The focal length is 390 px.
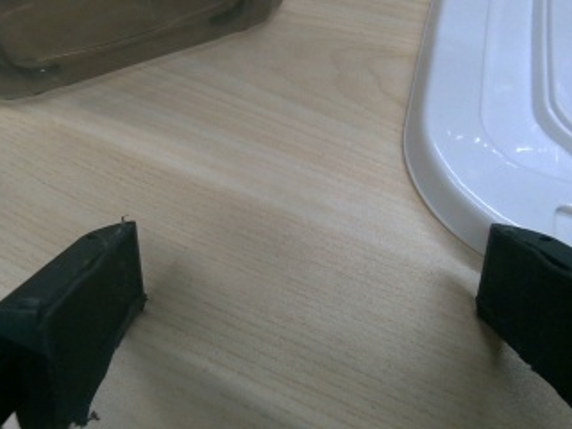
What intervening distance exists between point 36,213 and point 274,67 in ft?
0.301

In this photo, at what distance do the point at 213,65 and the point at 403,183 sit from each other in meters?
0.080

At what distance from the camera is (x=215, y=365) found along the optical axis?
92 mm

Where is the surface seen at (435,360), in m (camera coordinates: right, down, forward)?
(0.036, 0.035, 0.094)

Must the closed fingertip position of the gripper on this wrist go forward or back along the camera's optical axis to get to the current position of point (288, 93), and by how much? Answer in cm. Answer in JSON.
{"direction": "forward", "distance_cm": 2.2}

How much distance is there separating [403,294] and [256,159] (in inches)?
2.28

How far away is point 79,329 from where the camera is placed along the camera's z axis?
6.1 centimetres

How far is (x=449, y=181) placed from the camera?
4.15 inches

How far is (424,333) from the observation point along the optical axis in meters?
0.097

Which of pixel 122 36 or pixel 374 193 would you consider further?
pixel 122 36

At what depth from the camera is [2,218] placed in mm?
110

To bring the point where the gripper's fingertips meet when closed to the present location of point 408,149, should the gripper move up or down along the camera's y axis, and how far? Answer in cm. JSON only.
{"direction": "up", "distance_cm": 2.7}

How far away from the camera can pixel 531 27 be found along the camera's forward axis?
0.457 feet

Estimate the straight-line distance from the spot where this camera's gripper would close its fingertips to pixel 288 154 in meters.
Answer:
0.027

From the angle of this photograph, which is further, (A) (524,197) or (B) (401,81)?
(B) (401,81)

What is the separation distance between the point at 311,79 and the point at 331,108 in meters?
0.015

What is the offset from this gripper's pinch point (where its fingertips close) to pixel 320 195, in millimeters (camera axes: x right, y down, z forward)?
(5, -12, 3)

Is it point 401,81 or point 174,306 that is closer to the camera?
point 174,306

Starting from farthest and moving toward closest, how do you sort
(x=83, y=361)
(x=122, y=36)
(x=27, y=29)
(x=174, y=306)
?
1. (x=122, y=36)
2. (x=27, y=29)
3. (x=174, y=306)
4. (x=83, y=361)

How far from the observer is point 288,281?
0.103 meters

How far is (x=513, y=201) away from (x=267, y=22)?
0.111 meters

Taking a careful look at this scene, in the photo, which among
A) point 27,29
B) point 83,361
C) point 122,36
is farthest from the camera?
point 122,36

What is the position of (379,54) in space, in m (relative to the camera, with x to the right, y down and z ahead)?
(0.035, -0.059, 0.144)

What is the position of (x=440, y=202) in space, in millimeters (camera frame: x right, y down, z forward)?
(43, -3, 109)

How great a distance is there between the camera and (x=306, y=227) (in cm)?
11.0

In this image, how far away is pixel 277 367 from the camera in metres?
0.093

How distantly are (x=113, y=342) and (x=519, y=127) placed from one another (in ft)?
0.399
